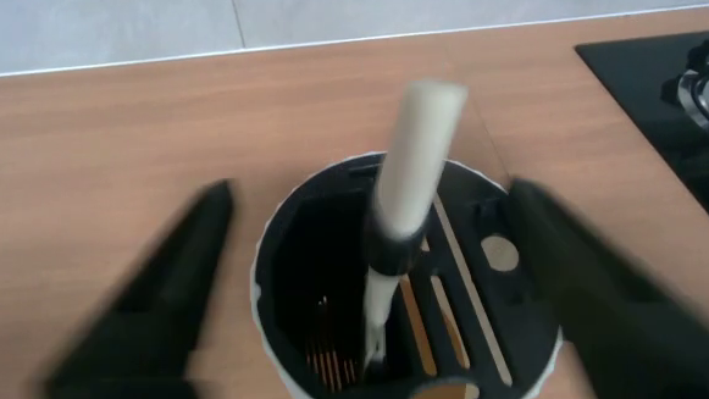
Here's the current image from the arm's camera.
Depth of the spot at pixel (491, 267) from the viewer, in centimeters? I'd estimate 17.5 cm.
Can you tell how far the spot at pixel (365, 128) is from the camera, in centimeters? 49.0 cm, roughly.
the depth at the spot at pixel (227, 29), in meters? The depth is 0.575 m.
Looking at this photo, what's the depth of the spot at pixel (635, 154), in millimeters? Roughly 486 mm from the viewpoint.
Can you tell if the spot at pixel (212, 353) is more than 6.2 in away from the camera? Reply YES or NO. YES
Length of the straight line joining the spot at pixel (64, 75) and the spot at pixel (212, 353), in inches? Straight line: 18.0 in.
